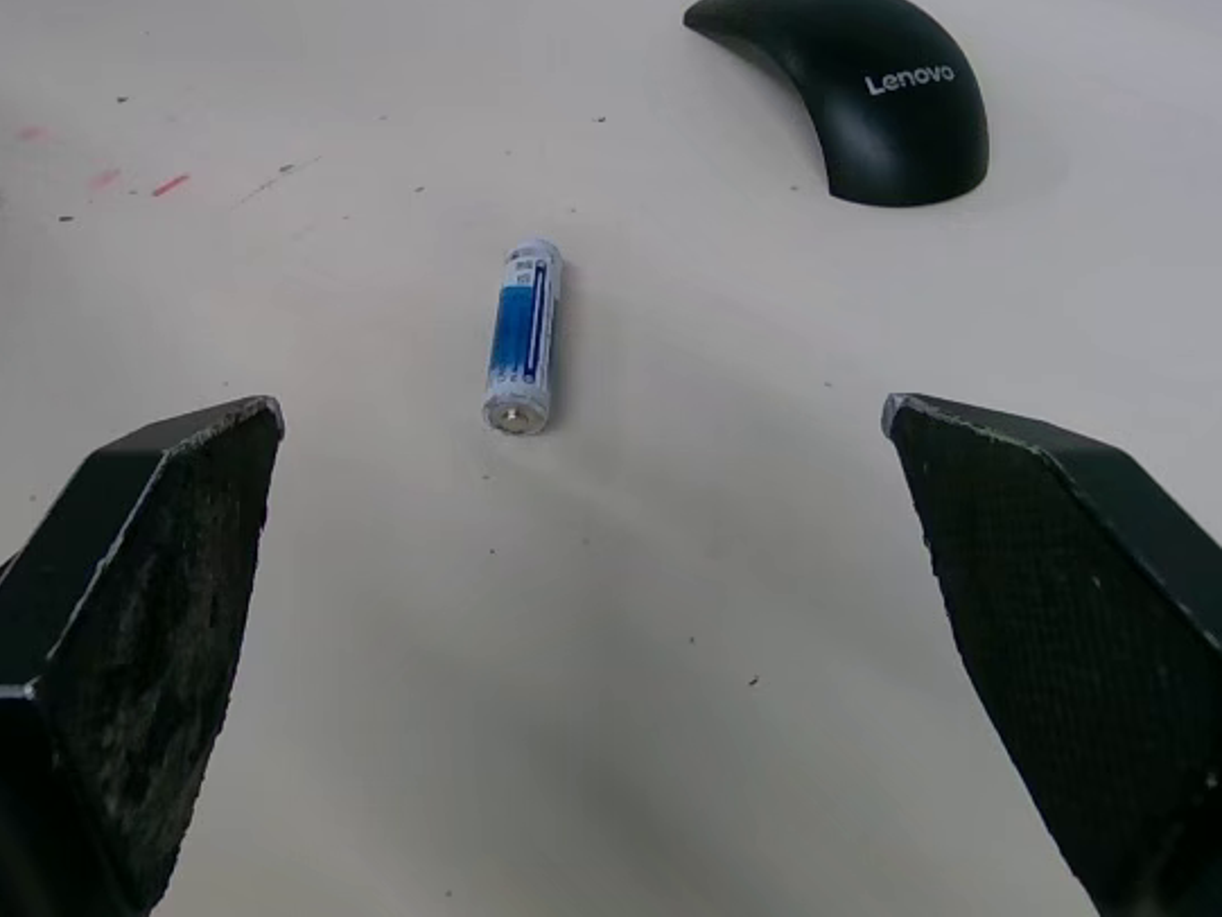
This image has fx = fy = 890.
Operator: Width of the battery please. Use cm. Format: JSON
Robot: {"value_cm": 1.3}
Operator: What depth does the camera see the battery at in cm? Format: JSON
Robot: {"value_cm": 18.8}
